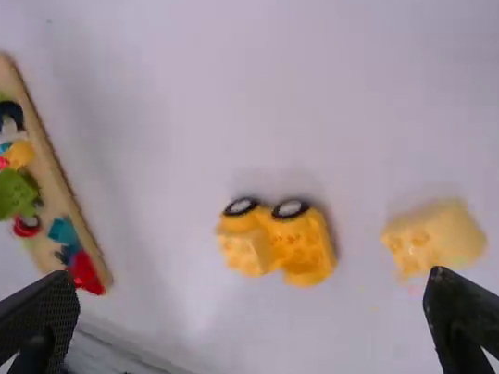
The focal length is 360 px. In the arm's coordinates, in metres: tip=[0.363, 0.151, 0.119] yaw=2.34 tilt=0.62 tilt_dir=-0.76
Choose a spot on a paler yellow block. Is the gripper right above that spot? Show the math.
Paler yellow block: at (440, 234)
Where the gripper would land: (406, 114)
Error right in the image: about 0.033 m
Error up in the image: about -0.059 m
Image right, in the arm's axes = (cos(yaw), sin(yaw)) = (cos(2.34), sin(2.34)) = (-0.696, 0.718)
Image up, in the arm's axes = (-sin(yaw), cos(yaw)) = (-0.718, -0.696)
Move = error right * image right + error up * image up = 0.033 * (-0.696, 0.718) + (-0.059) * (-0.718, -0.696) = (0.019, 0.065) m
New position = tip + move = (0.363, 0.151) + (0.019, 0.065) = (0.382, 0.216) m
Distance to move = sqrt(0.019^2 + 0.065^2) = 0.068 m
Lined up (within 0.02 m)? 0.068 >= 0.02, so no
